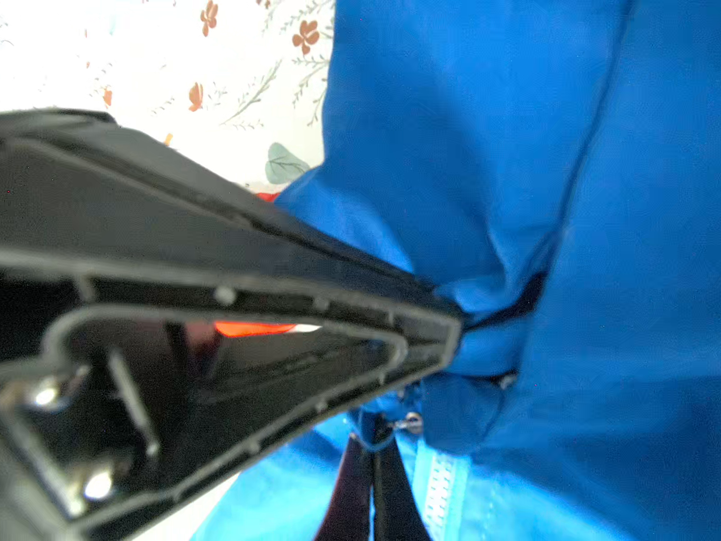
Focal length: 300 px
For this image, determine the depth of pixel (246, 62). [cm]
Approximately 15.4cm.
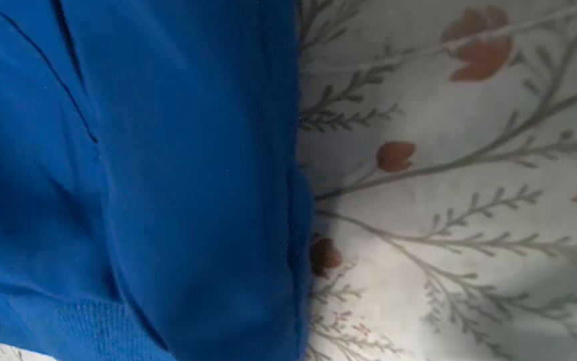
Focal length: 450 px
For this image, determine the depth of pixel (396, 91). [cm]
Approximately 9.1cm.
